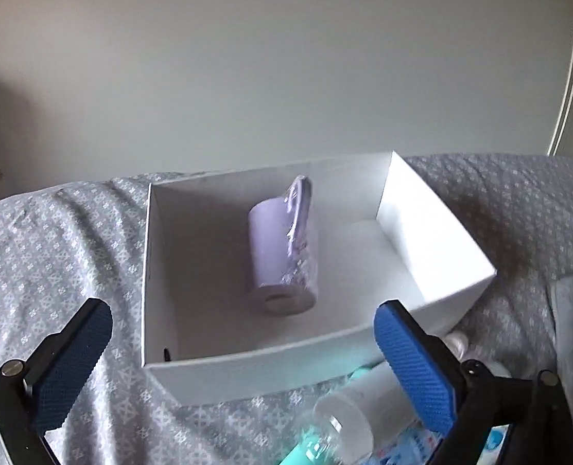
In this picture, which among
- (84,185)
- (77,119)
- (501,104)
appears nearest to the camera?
(84,185)

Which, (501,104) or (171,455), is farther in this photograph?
(501,104)

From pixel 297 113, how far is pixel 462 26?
0.760m

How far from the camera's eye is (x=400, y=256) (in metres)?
0.385

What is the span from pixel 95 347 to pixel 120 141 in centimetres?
107.1

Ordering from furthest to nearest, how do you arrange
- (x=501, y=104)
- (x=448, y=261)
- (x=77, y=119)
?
(x=501, y=104) → (x=77, y=119) → (x=448, y=261)

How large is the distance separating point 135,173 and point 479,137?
1466 millimetres

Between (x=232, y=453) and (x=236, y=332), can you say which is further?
(x=236, y=332)

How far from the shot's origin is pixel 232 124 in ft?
3.309

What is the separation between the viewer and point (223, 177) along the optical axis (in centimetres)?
32.1

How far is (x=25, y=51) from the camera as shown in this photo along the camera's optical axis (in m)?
0.658

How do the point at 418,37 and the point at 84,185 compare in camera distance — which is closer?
the point at 84,185

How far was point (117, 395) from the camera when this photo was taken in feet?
0.770

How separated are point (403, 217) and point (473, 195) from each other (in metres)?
0.238

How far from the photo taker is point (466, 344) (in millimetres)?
253

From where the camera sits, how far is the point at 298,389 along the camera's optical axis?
0.887ft

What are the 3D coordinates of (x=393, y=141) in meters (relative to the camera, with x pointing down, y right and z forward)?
(-0.343, 0.426, 1.161)

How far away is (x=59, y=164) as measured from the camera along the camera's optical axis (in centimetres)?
95.4

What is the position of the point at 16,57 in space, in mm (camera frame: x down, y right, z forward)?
(-590, -889, 656)

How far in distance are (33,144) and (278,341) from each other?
3.825 feet

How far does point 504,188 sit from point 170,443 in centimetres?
65.4

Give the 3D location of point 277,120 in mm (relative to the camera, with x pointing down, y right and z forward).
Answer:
(-376, -25, 1031)

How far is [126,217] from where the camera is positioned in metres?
0.402
